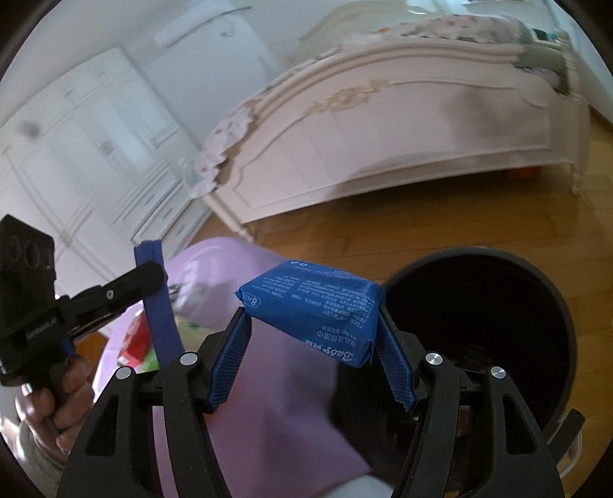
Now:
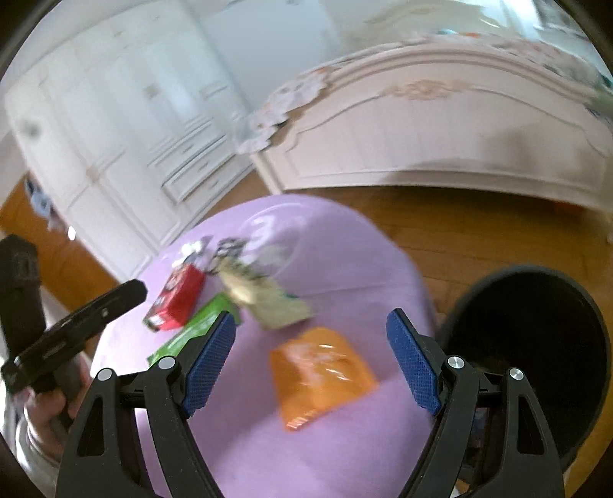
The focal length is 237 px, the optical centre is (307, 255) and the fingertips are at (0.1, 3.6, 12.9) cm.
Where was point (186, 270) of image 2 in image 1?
[139, 318]
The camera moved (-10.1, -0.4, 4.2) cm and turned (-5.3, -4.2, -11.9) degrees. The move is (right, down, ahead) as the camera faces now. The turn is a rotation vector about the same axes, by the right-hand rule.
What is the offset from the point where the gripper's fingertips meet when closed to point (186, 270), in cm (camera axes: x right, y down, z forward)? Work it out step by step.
Same point in image 1: (139, 318)
Lens distortion: too large to triangulate
Estimated depth ≈ 29.0 cm
Right of the camera ≈ -16.5 cm
Down from the camera ≈ 2.1 cm
Offset = (right, down, depth) - fingertips = (-16.5, 2.1, 29.0) - (0.1, 3.6, 12.9) = (-16.6, -1.5, 16.1) cm
Between the fingers? no
